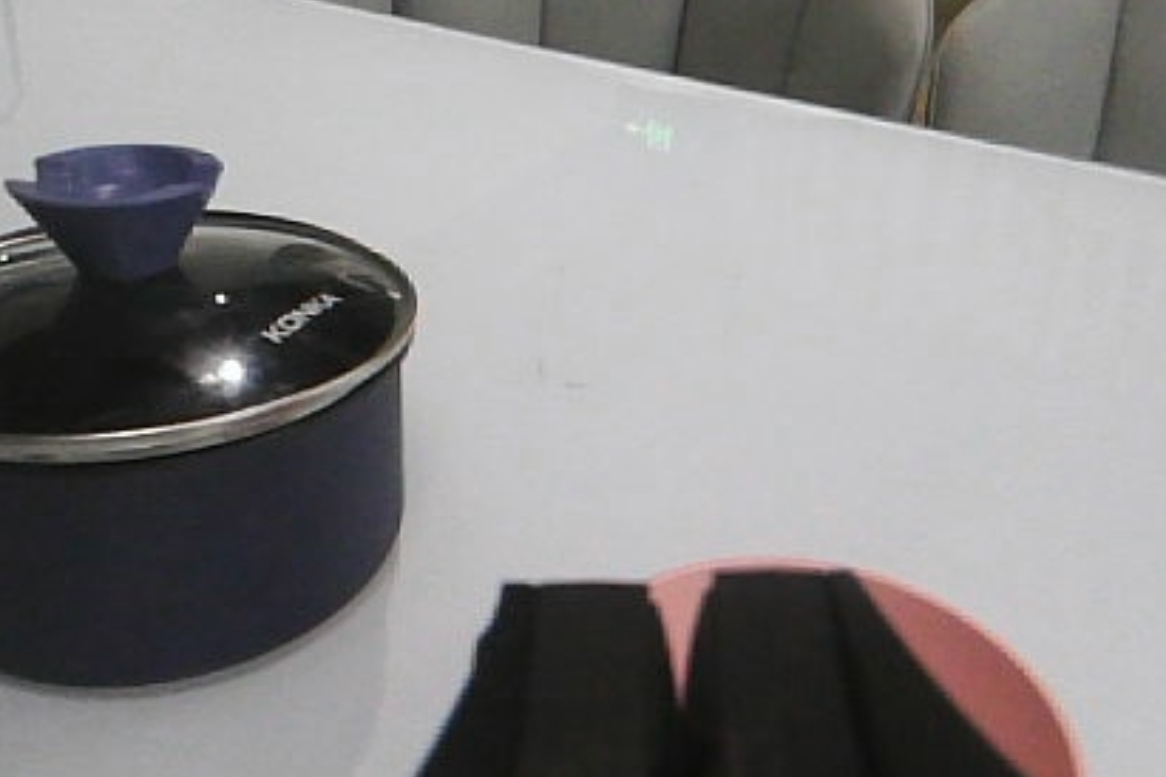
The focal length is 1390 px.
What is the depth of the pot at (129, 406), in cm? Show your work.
Physical size: about 16.6 cm
Edges: (20, 674), (196, 152)
Size in pixels = sqrt((196 - 20)^2 + (674 - 152)^2) = 551 px
Distance = focal length * physical size / size in pixels = 1390 * 16.6 / 551 = 41.9 cm
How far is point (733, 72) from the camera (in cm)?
124.4
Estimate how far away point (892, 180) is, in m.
0.819
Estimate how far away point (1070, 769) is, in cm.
35.7
